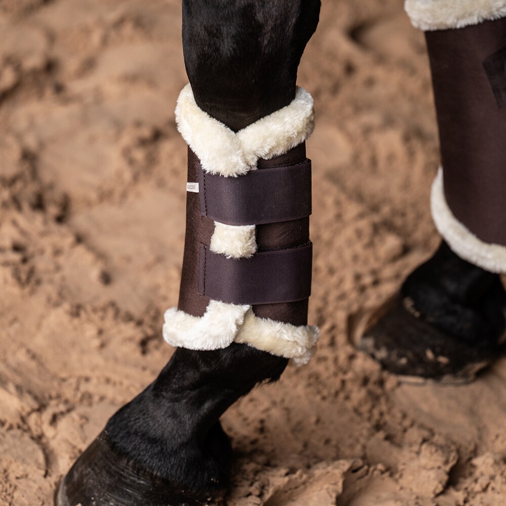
What's the wide nylon strap @ (257, 195)'s width? Report lengths in centimeters. Reply in plain English.
Answer: A gripper closing on the wide nylon strap @ (257, 195) needs an opening of about 4.9 cm.
Hey, how wide's the velcro strap @ (257, 276)? Report lengths in centimeters. Reply in plain English.
Answer: The true width of the velcro strap @ (257, 276) is 4.6 cm.
